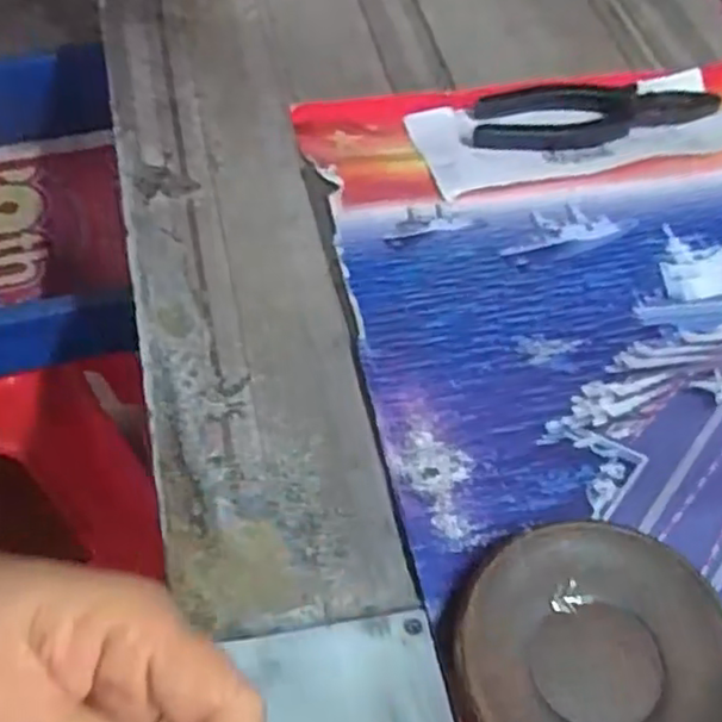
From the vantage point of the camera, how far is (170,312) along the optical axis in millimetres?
405

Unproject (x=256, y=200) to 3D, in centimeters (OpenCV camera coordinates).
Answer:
(-6.0, -9.0, 46.8)

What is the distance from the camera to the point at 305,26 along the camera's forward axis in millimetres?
560

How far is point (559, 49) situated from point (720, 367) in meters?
0.292

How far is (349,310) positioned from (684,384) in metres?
0.175

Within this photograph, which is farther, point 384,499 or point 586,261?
point 586,261

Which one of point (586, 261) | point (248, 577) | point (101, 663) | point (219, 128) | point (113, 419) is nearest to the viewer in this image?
point (101, 663)

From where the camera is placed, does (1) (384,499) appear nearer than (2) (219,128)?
Yes

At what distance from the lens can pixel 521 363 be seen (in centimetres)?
39.3

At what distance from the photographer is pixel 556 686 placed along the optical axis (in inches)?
11.21

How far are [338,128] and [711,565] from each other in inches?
13.15

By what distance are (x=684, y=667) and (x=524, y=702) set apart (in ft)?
0.217

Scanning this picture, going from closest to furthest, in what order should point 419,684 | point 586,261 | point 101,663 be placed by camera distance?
point 101,663
point 419,684
point 586,261

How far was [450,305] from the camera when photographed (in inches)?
16.43

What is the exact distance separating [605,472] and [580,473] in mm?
12

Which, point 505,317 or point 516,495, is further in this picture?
point 505,317

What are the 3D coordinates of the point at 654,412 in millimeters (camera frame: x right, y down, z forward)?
(146, 27, 377)

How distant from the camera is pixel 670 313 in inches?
16.48

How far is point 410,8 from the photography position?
23.33 inches

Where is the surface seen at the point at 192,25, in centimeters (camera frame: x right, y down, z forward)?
(-11.3, -22.3, 56.8)

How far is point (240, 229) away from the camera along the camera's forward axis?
45.4 centimetres

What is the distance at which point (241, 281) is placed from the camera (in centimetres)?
42.5

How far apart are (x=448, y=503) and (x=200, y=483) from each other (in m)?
0.111
